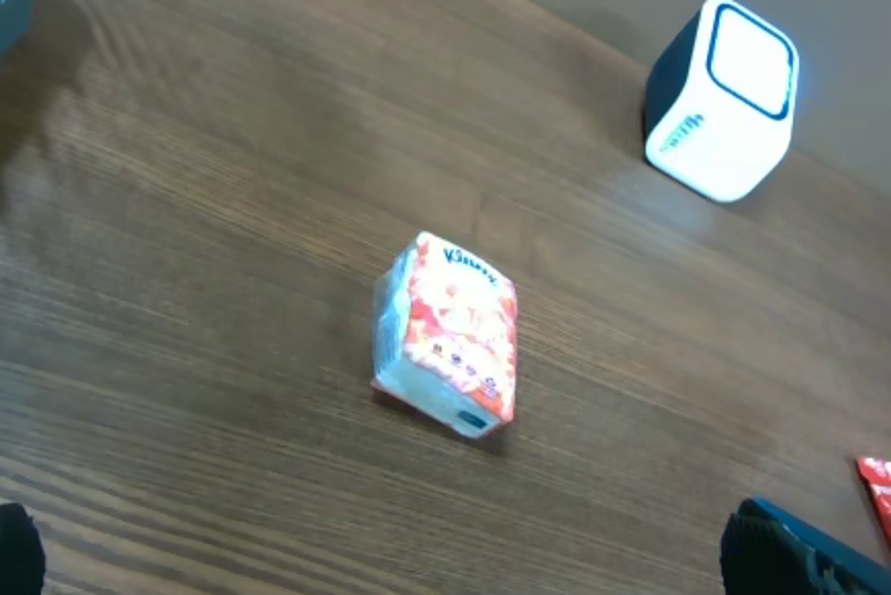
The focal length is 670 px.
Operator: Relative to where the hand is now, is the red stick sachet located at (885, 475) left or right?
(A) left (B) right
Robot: B
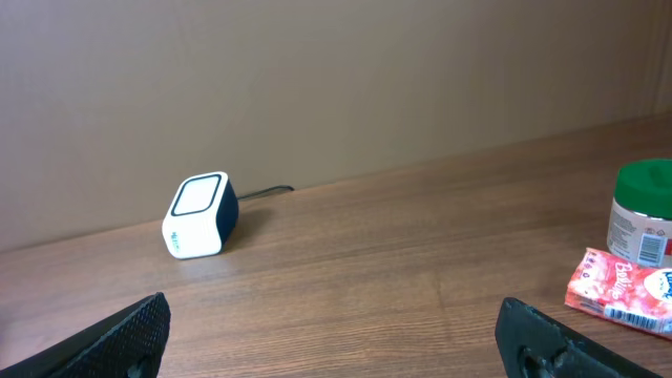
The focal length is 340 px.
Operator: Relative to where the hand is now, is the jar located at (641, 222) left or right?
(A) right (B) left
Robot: A
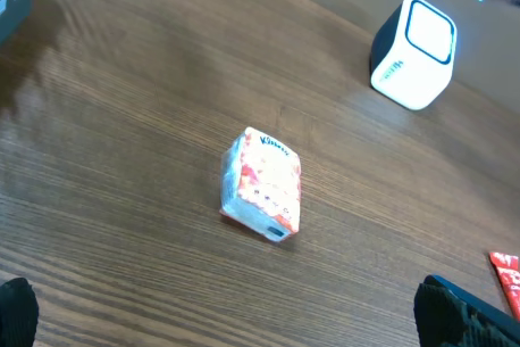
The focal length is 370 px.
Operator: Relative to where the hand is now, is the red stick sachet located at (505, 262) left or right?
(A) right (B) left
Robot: A
